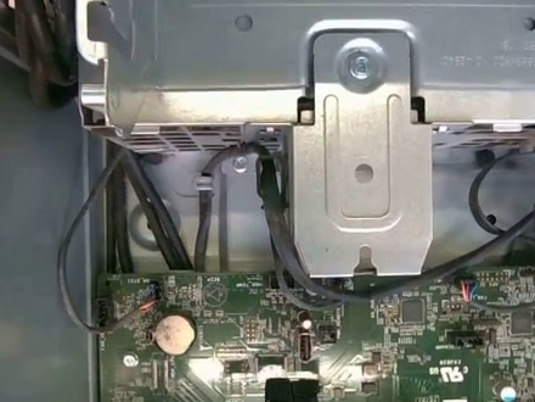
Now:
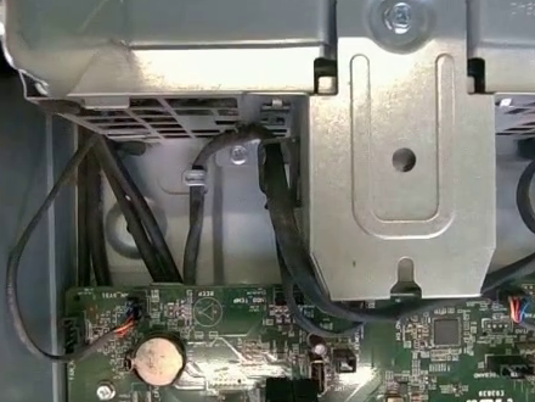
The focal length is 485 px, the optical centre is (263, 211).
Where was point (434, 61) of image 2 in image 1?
[386, 99]
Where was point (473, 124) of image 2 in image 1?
[415, 146]
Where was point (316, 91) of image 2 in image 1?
[299, 122]
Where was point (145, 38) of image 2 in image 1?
[174, 83]
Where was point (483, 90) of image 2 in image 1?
[423, 120]
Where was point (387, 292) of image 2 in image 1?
[351, 272]
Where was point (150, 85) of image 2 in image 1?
[176, 118]
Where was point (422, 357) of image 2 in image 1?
[392, 332]
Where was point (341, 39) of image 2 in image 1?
[317, 83]
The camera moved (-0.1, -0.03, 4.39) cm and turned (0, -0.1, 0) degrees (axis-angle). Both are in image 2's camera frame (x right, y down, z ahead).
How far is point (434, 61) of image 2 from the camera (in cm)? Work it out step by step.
Match in image 1: (386, 99)
Lens distortion: small
Corrected for the turn = (386, 99) rotated by (0, 0.1, 0) degrees = (387, 99)
Shift in x = 387 - 434 = -47 px
Pixels from centre = 387 - 263 = 124 px
Depth = (focal length * move right - pixels from centre * move ahead) / shift = (485 * (-0.1) - 124 * 4.39) / (-47) = (-48.5 - 544.36) / (-47) = -592.86 / (-47) = 12.6 cm
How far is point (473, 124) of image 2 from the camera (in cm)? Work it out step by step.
Match in image 1: (415, 146)
Lens distortion: small
Corrected for the turn = (415, 146) rotated by (0, 0.1, 0) degrees = (416, 146)
Shift in x = 416 - 473 = -57 px
Pixels from centre = 416 - 263 = 153 px
Depth = (focal length * move right - pixels from centre * move ahead) / shift = (485 * (-0.1) - 153 * 4.39) / (-57) = (-48.5 - 671.67) / (-57) = -720.17 / (-57) = 12.6 cm
